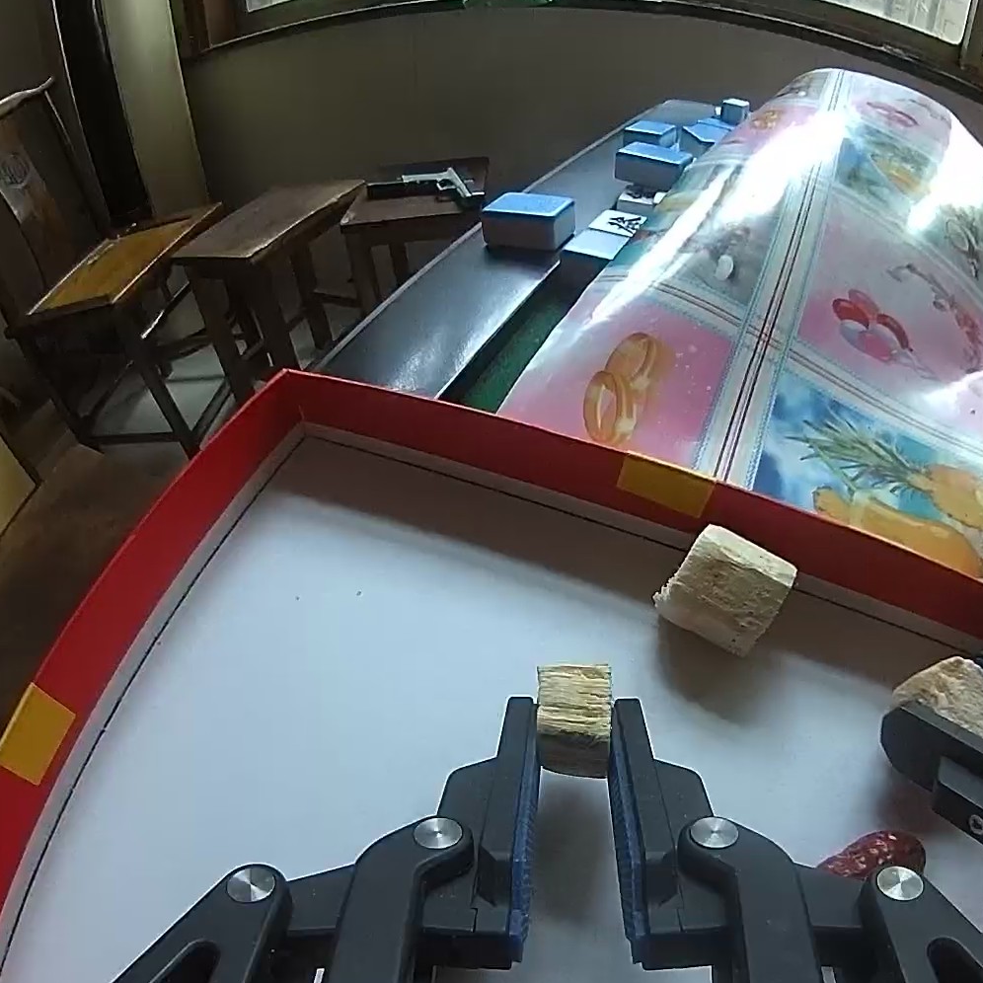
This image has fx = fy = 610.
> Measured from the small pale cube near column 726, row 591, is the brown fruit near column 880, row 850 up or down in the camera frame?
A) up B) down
B) down
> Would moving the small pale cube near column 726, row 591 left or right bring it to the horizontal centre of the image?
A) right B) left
B) left
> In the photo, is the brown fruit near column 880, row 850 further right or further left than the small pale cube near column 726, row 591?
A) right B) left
A) right
